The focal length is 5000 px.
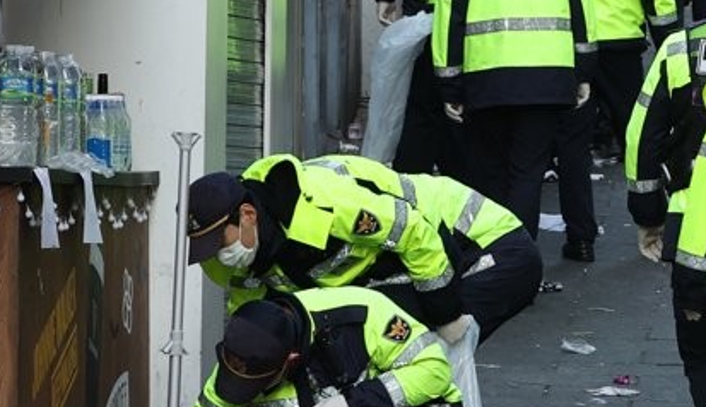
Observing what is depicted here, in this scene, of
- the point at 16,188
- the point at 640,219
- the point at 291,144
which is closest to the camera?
the point at 16,188

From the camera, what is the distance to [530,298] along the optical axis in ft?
63.2

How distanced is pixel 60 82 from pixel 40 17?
2.14 metres

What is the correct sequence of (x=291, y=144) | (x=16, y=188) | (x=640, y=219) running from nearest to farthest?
(x=16, y=188)
(x=640, y=219)
(x=291, y=144)

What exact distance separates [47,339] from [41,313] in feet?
0.54

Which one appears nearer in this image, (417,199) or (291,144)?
(417,199)

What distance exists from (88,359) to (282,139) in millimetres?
5181

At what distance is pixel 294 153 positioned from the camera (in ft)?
79.3

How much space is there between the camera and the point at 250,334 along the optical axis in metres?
15.8

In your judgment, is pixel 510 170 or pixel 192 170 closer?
pixel 192 170

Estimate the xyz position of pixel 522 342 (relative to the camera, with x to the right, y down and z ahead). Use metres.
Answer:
(0.82, 0.68, 24.29)

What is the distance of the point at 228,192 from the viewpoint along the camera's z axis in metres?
16.5

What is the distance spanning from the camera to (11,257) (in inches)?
626

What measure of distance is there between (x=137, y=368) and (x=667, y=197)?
221cm

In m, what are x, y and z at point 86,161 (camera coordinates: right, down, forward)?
(-0.95, -0.15, 17.95)

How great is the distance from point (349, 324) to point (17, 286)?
1252mm

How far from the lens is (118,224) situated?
1877 cm

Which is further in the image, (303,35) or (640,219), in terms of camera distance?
(303,35)

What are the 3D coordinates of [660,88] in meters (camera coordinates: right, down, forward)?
(1.13, -0.42, 18.37)

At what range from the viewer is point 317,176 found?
17292 mm

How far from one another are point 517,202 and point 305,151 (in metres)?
1.31

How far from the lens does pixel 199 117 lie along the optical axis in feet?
64.7

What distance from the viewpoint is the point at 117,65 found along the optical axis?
64.8 feet
